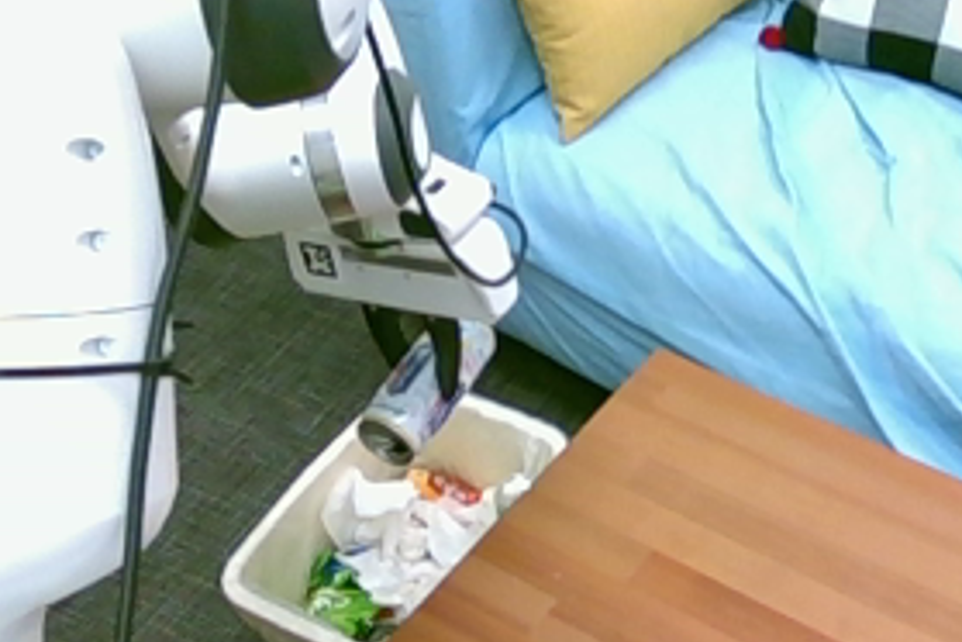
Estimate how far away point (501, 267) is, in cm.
105.2
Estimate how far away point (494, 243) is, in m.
1.043
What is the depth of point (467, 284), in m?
1.043
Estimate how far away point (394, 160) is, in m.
0.898
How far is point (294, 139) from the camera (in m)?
0.887
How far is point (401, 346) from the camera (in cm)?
115.3
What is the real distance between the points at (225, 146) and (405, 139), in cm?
11.3
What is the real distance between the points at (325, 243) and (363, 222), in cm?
8.5
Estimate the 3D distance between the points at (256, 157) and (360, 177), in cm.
6.6
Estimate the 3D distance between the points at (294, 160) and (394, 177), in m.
0.064
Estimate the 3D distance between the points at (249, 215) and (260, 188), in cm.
2.2
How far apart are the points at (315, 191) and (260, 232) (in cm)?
5.3
